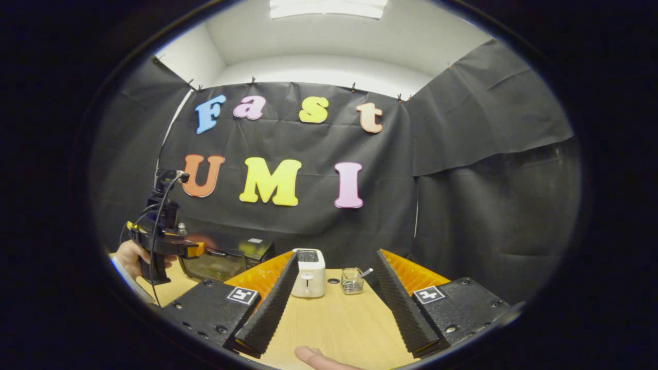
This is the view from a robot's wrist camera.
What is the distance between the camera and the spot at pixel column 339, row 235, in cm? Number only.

89

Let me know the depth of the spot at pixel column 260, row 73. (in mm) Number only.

976

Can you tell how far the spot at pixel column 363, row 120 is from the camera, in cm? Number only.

101

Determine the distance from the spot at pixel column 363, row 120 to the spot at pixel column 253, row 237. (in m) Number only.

1.08

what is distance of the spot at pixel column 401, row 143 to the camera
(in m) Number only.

1.03

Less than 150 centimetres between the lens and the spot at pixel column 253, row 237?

yep

